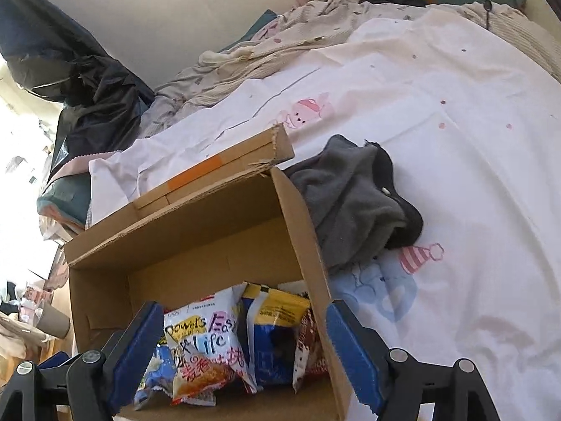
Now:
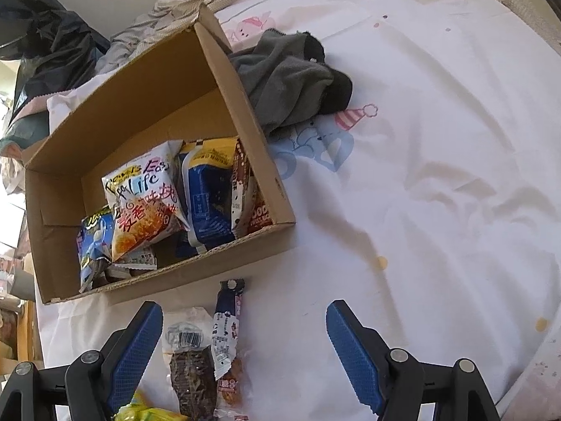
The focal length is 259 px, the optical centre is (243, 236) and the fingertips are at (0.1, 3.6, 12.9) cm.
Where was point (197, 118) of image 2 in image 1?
[260, 248]
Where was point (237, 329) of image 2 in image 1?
out of view
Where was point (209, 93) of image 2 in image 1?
[273, 219]
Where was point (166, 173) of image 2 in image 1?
[233, 334]
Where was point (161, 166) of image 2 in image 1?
[228, 325]
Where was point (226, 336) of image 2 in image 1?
out of view
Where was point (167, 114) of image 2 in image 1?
[227, 236]
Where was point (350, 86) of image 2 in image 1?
[421, 226]
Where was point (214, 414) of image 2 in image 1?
out of view
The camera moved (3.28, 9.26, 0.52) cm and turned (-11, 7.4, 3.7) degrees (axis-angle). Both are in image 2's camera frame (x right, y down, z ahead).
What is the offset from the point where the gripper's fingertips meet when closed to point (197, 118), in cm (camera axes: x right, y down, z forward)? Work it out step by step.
Match in image 1: (260, 248)
Lens distortion: too large to triangulate
Estimated depth ≈ 26.4 cm
Right of the camera ≈ -5.1 cm
Down from the camera ≈ -13.2 cm
Offset = (right, down, depth) − fingertips = (-5.1, -13.2, 26.4) − (0.1, 3.6, 12.9) = (-5.2, -16.8, 13.5) cm
Is that point where the fingertips would close? no
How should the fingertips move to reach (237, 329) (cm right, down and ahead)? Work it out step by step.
Match in image 1: out of view, so can't triangulate
Estimated depth ≈ 20.3 cm
Right of the camera ≈ -0.5 cm
Down from the camera ≈ 7.6 cm
Offset = (right, down, depth) − fingertips = (-0.5, 7.6, 20.3) − (0.1, 3.6, 12.9) = (-0.6, 4.0, 7.4) cm
Is that point where the fingertips would close? no
